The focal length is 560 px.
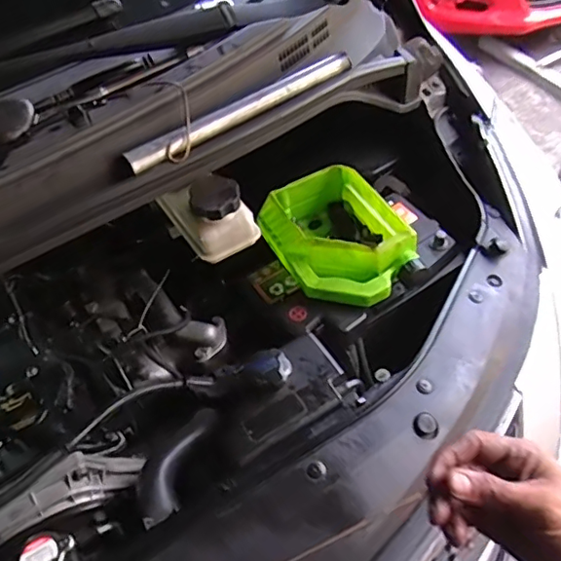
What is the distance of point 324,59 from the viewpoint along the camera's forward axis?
725mm

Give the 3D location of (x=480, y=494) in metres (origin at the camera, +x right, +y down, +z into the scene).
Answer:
(0.137, 0.146, 0.378)

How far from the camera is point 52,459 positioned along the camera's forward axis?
2.139 feet

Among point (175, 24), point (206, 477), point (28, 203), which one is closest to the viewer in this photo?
point (28, 203)

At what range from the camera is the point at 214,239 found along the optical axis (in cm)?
66.6

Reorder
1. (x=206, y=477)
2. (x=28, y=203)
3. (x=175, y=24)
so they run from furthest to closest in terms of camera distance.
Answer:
(x=206, y=477), (x=175, y=24), (x=28, y=203)

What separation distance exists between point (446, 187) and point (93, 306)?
57.3 cm

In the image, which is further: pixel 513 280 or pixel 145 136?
pixel 513 280

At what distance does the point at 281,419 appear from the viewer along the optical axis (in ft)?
2.007

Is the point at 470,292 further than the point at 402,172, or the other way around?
the point at 402,172

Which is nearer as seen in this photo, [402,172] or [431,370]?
[431,370]

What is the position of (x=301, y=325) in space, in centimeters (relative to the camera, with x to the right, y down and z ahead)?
(2.7, 5.8, 71.8)

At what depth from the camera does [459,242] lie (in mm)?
821

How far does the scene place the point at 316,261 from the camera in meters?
0.739

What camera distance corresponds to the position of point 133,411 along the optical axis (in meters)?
0.778

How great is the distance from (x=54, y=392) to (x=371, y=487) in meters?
0.434

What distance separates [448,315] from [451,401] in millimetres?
118

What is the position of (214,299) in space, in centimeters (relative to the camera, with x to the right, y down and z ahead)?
(-10.5, 3.1, 91.1)

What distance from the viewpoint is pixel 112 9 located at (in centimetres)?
70.9

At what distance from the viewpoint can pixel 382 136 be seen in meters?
0.899

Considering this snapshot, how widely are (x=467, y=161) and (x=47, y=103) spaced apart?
0.570 meters

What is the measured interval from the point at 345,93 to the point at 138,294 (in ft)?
1.414

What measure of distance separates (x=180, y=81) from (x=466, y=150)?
431 millimetres
